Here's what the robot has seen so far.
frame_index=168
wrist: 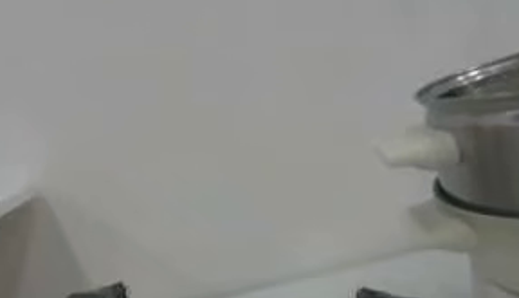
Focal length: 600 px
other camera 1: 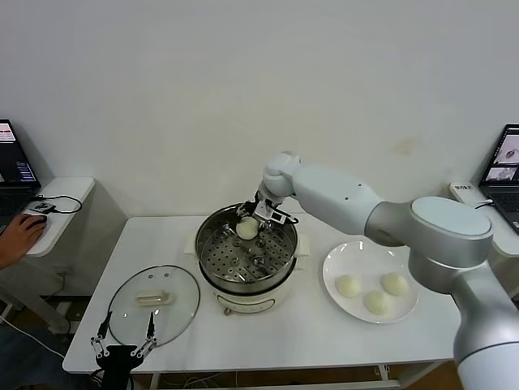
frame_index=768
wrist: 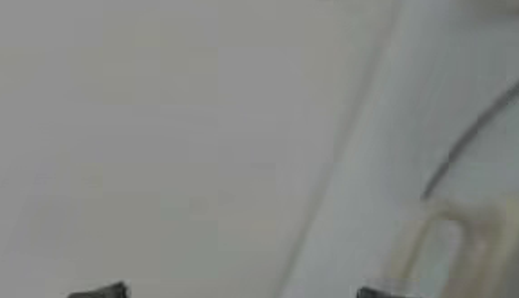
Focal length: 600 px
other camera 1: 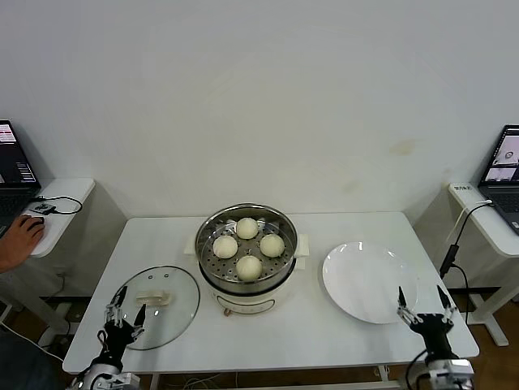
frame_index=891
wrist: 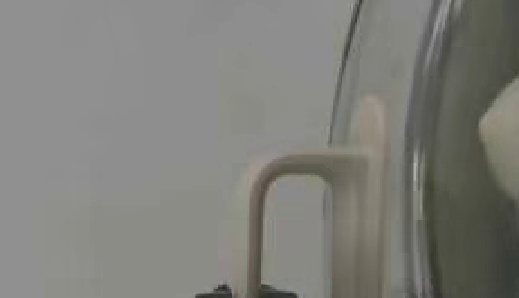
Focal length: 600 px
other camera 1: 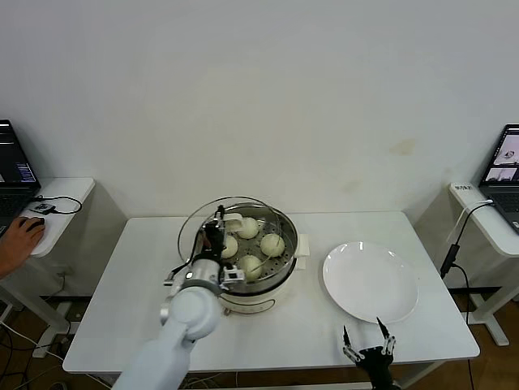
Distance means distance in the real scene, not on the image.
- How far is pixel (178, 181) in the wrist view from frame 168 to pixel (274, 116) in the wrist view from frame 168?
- 0.15 m
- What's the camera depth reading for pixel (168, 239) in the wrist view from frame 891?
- 0.52 m
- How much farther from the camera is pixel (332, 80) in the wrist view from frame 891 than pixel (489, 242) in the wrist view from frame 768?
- 0.25 m
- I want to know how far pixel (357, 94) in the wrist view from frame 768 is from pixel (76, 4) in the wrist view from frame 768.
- 0.32 m
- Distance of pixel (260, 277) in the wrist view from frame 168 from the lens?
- 0.76 m
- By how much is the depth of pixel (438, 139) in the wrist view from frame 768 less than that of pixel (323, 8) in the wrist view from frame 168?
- 0.28 m
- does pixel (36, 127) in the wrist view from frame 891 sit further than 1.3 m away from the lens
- no
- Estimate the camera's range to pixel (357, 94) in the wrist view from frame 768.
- 0.67 m
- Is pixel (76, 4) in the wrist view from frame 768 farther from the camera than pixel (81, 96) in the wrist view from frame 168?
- no
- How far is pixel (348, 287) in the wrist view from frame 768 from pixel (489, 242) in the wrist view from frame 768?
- 0.23 m
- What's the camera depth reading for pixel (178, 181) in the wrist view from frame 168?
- 0.75 m
